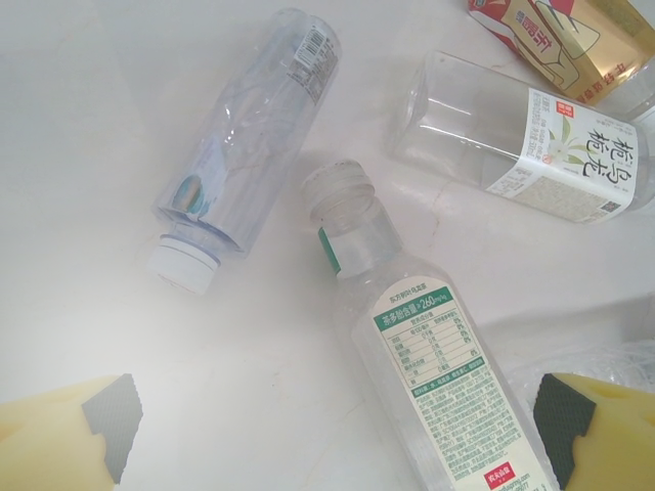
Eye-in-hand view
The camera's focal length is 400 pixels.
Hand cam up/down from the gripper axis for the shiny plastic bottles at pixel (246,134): up
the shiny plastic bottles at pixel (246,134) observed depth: 21.6 centimetres
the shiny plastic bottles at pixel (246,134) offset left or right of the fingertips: left: 4.7 centimetres
